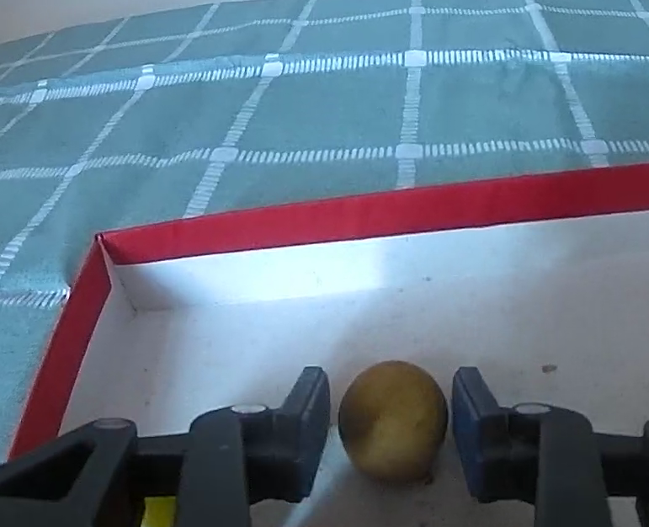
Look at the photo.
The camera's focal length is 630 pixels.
1. What's the 3D distance the spot at pixel (637, 210) to the spot at pixel (382, 487)?
12.8 cm
2. Tell me the distance between the camera and the spot at pixel (584, 227).
20.0 cm
3. How far is the spot at pixel (349, 25) from where the picture was taken?
43.2 cm
4. Distance of the spot at pixel (32, 94) from the lens?
41.6 cm
